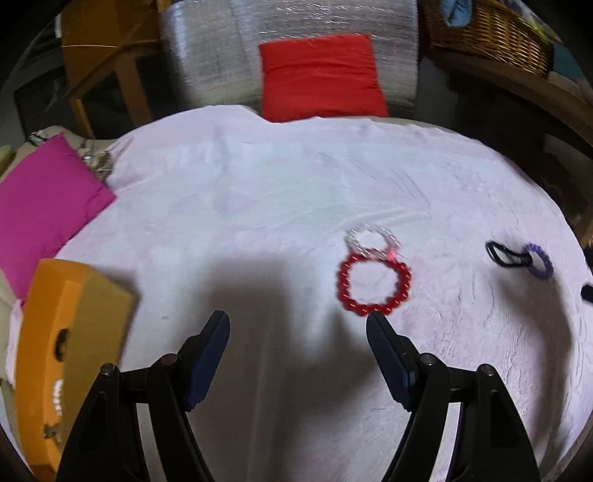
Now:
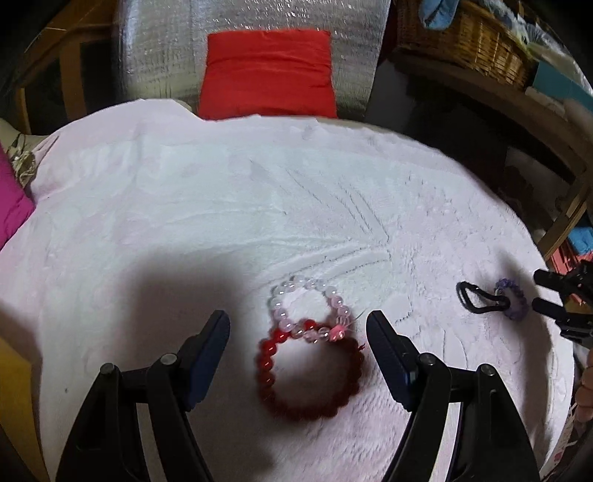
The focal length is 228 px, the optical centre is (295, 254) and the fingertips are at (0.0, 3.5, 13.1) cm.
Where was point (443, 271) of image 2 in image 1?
[474, 231]
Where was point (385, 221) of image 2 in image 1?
[427, 194]
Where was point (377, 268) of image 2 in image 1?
[420, 223]
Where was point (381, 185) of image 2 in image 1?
[425, 170]
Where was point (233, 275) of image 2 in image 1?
[320, 225]
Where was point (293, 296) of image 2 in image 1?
[362, 236]
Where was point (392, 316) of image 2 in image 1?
[430, 254]
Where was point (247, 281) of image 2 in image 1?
[330, 227]
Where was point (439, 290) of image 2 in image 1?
[470, 243]
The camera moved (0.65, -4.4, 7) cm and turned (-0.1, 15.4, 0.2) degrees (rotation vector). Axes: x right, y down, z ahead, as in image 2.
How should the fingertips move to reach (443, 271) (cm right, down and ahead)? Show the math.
Same point in image 1: (474, 231)
Lens distortion: too large to triangulate
Estimated depth ≈ 17.9 cm
Right of the camera ≈ 13.6 cm
Down from the camera ≈ 1.6 cm
Offset = (right, down, depth) − fingertips = (13.6, 1.6, 17.9) − (0.0, 3.5, 13.1) = (13.6, -1.9, 4.8) cm
Between the fingers? no
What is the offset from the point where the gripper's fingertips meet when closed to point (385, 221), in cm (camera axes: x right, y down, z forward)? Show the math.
Same point in image 1: (427, 194)
Lens distortion: too large to triangulate
Estimated depth ≈ 21.1 cm
Right of the camera ≈ 8.9 cm
Down from the camera ≈ -3.2 cm
Offset = (right, down, depth) − fingertips = (8.9, -3.2, 21.1) − (0.0, 3.5, 13.1) = (8.9, -6.7, 8.0) cm
Between the fingers? no
